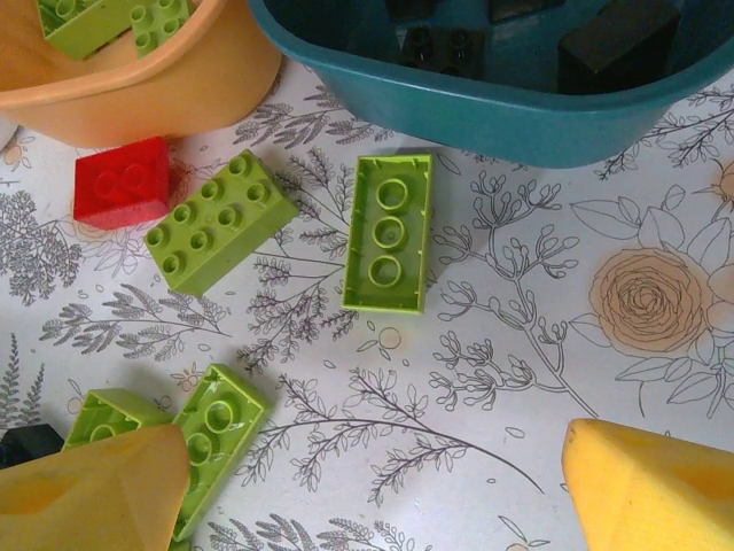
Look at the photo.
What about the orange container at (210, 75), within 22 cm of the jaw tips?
yes

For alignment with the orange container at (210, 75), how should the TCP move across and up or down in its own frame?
left by 6.5 cm, then up by 6.9 cm

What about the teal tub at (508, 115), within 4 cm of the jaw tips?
no

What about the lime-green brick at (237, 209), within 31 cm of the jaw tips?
yes

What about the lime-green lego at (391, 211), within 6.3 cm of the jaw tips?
no

